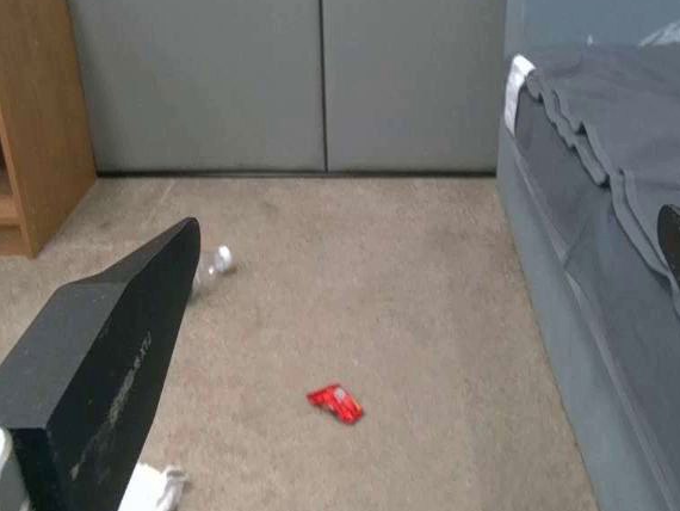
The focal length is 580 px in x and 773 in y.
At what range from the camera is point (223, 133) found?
1.347 m

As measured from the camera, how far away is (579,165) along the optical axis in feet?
2.048

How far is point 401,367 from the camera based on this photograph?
874 mm

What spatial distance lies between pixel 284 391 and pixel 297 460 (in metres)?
0.108

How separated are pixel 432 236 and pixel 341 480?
1.672 ft

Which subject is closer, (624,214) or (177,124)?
(624,214)

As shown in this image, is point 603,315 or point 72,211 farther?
point 72,211

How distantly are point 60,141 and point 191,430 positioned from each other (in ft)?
2.209

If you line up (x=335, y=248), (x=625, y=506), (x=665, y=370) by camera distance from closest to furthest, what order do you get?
1. (x=665, y=370)
2. (x=625, y=506)
3. (x=335, y=248)

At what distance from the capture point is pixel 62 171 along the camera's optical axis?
1.241 m

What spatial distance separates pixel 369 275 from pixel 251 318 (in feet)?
0.721

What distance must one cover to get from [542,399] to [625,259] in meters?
0.346

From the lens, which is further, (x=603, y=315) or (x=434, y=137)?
(x=434, y=137)

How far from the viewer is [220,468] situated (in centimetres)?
75.1

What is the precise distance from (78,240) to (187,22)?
0.409 metres

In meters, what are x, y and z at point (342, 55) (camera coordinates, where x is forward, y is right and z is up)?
(1.261, 0.009, 0.330)

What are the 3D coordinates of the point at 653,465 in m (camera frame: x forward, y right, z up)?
(0.449, 0.250, -0.125)

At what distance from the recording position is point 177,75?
4.278 ft

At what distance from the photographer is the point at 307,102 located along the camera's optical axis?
1.303 m

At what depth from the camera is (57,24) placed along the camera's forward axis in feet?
3.997

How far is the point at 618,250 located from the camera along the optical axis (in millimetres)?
509

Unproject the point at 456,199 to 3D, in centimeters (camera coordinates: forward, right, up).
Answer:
(124.6, 25.5, 9.2)

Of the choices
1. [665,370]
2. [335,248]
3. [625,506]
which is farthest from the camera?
[335,248]
